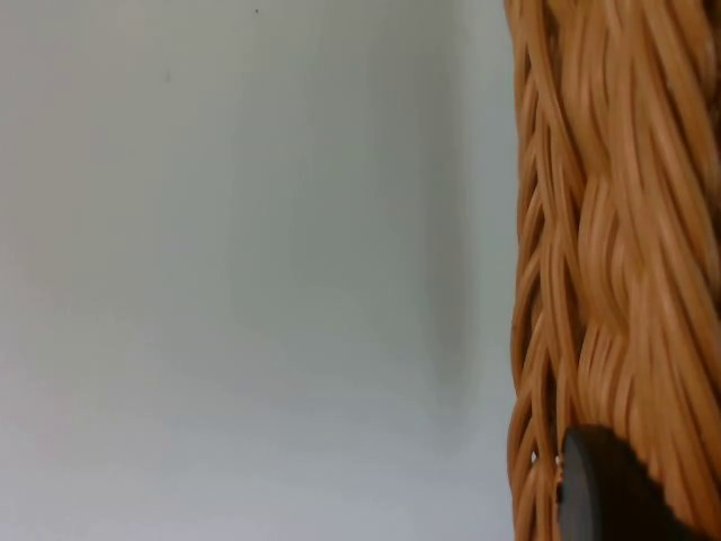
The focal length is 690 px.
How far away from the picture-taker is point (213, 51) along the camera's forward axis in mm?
295

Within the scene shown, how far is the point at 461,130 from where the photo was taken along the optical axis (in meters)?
0.351

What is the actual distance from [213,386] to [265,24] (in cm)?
15.9

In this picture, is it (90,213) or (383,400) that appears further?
(383,400)

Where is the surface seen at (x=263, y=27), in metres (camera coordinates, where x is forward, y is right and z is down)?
(0.304, -0.044, -0.111)

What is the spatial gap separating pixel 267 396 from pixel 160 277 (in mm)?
71

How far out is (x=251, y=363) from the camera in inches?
12.14

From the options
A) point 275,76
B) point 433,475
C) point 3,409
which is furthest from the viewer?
point 433,475

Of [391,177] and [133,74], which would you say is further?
[391,177]

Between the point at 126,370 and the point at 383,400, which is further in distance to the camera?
the point at 383,400

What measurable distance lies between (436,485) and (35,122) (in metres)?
0.247

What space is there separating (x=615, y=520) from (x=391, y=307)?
227 mm

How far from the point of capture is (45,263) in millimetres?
271

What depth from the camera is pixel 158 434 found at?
0.292 meters

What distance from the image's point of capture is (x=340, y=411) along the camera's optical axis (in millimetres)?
328

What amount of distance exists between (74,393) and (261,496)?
0.094 meters

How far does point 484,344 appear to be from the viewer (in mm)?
364

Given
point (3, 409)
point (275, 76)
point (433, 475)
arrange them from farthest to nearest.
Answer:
1. point (433, 475)
2. point (275, 76)
3. point (3, 409)

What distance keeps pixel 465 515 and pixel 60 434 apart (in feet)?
0.666

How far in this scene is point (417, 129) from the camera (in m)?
0.340

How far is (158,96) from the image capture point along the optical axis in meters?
0.286

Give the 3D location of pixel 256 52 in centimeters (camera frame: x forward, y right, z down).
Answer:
(30.3, -4.7, -10.1)

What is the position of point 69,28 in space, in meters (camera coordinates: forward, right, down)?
(0.271, -0.115, -0.099)
